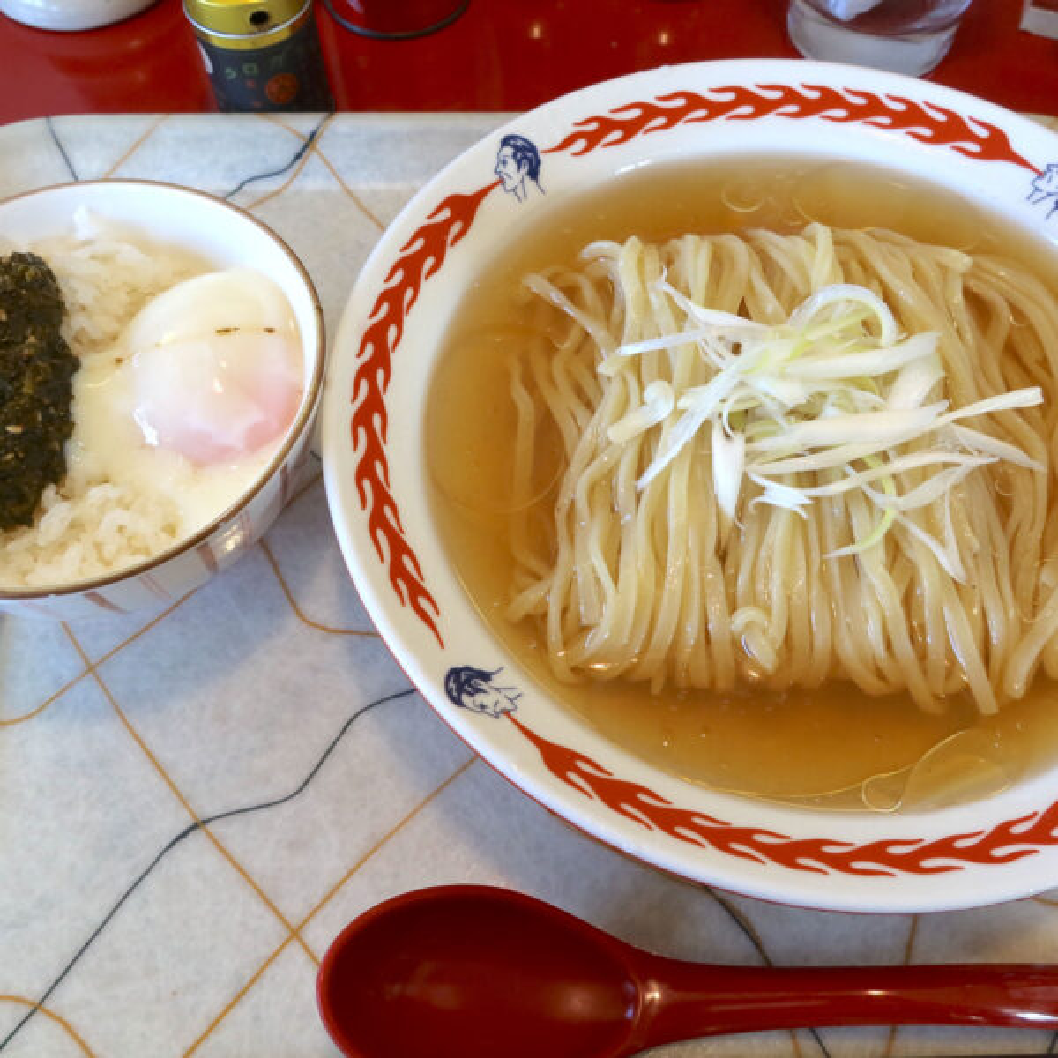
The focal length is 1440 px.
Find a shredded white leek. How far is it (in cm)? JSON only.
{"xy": [820, 411], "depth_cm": 38.4}
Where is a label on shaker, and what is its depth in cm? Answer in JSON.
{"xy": [270, 74], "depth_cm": 48.0}
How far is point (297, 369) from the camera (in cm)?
40.2
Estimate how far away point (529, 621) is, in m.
0.399
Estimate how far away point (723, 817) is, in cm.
34.9
